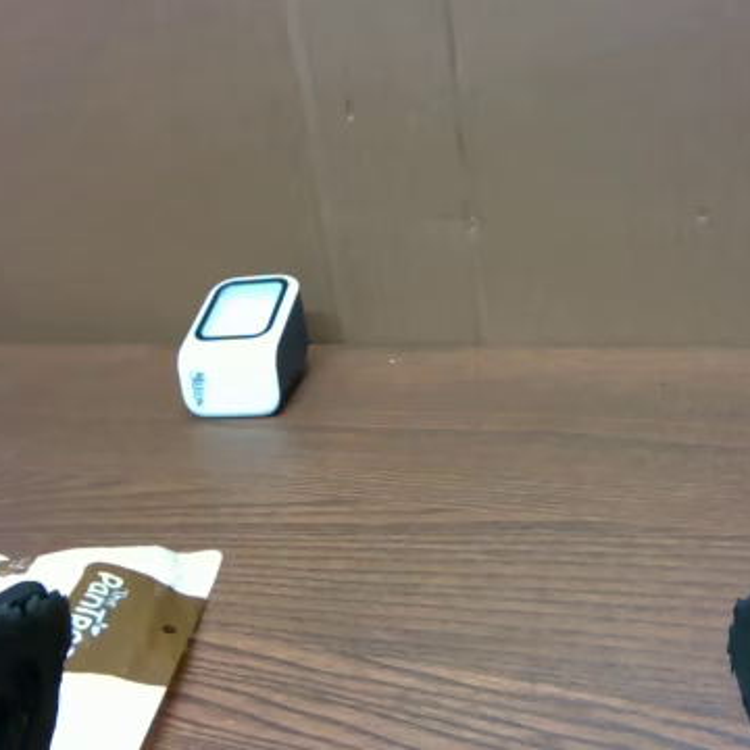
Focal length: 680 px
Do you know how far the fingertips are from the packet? 305mm
